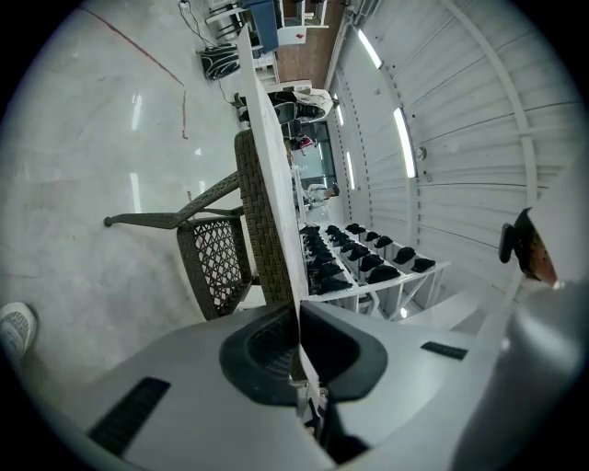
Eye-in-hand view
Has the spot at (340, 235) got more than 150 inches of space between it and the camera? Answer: no
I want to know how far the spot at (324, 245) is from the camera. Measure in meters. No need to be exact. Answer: 1.96 meters
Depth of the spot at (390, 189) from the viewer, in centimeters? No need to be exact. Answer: 305 centimeters
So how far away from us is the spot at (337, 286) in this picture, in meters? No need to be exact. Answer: 0.97 meters
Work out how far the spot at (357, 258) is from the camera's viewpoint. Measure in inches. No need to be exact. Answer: 56 inches
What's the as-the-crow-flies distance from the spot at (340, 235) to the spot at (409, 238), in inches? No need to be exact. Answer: 72 inches
